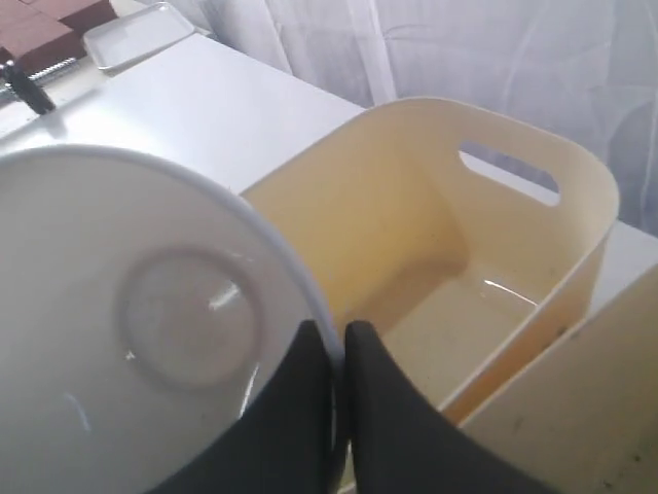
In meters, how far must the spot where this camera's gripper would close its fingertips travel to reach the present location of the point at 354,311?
0.269

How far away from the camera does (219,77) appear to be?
0.730 m

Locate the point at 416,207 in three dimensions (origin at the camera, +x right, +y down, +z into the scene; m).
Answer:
(0.068, -0.014, 0.384)

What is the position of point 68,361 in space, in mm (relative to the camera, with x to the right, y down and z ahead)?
(-79, 42, 156)

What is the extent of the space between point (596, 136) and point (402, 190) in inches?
8.01

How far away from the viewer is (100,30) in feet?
3.333

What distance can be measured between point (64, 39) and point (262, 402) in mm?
1095

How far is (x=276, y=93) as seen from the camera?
2.166ft

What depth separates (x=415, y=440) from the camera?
0.072 m

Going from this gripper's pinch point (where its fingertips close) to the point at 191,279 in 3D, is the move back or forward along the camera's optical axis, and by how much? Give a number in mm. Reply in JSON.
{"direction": "forward", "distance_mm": 40}

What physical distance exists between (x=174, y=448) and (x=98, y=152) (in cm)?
9.2

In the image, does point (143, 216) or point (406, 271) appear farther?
point (406, 271)

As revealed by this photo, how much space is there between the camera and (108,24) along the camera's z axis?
3.367 feet

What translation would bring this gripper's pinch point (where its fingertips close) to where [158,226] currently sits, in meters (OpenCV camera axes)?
(-0.050, -0.031, 0.031)

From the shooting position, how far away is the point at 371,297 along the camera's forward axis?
1.284 feet

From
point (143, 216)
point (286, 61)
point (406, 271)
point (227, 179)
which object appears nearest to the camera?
point (143, 216)

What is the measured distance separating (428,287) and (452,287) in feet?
0.060

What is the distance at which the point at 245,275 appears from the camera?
0.156 metres

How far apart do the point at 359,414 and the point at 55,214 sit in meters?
0.108

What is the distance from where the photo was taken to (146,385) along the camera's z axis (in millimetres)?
164

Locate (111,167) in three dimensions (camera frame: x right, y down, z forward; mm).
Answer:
(-58, -16, 137)

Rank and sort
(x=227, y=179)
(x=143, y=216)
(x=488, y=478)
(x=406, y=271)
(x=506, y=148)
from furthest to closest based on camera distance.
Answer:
(x=227, y=179) > (x=406, y=271) > (x=506, y=148) > (x=143, y=216) > (x=488, y=478)

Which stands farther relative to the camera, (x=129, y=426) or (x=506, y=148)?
(x=506, y=148)

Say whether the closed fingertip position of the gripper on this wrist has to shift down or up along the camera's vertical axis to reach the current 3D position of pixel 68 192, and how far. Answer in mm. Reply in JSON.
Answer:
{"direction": "up", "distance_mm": 41}

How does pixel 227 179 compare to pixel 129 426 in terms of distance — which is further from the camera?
pixel 227 179

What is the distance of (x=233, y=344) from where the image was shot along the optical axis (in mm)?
164

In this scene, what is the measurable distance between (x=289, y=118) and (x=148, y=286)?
0.471m
